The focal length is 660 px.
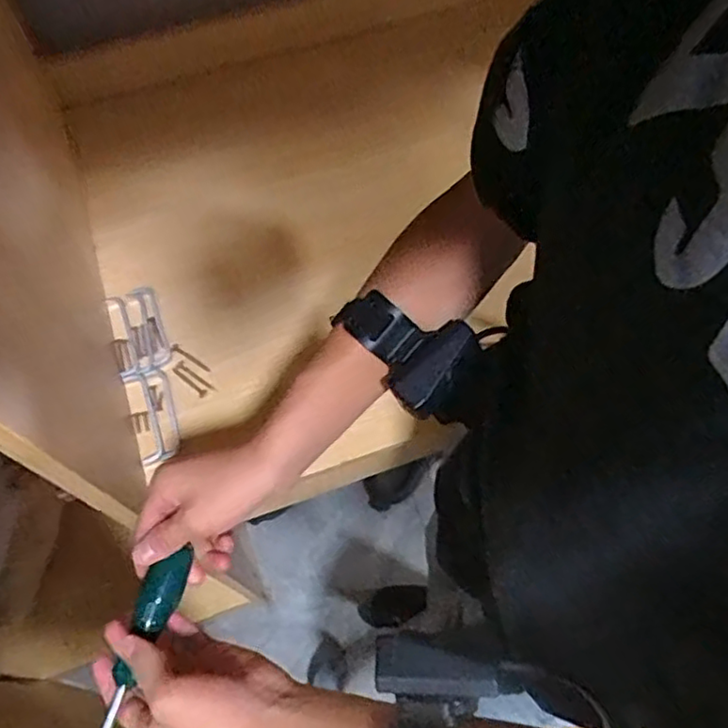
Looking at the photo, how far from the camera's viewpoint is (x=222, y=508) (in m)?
0.440

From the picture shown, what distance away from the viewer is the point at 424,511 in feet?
4.262

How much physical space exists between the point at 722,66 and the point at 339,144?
641mm

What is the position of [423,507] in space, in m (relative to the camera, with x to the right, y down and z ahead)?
(0.119, 0.285, 1.303)

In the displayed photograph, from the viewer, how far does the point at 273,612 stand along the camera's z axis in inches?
48.59

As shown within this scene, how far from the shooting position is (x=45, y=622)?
113.1cm

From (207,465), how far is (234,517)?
0.041 metres

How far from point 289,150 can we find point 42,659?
947 mm

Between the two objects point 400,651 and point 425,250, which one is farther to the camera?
point 425,250

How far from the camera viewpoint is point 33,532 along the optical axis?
1101 mm

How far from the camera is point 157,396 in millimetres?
670

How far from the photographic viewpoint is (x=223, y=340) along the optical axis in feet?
2.294

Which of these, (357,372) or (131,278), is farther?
(131,278)

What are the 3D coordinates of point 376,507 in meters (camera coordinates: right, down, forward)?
(0.025, 0.287, 1.310)

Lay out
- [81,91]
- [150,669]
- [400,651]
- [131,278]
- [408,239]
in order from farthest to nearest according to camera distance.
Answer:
[81,91]
[131,278]
[408,239]
[150,669]
[400,651]

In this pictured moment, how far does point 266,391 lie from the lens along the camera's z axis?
2.223ft

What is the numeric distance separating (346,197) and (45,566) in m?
0.831

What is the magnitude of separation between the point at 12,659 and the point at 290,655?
46.4cm

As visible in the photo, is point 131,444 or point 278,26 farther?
point 278,26

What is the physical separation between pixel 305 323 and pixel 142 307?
17.5cm

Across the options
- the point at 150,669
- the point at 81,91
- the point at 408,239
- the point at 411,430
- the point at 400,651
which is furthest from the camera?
the point at 81,91

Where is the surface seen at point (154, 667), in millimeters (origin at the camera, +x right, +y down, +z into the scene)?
(-132, 191, 412)

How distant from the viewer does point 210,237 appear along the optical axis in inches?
29.68
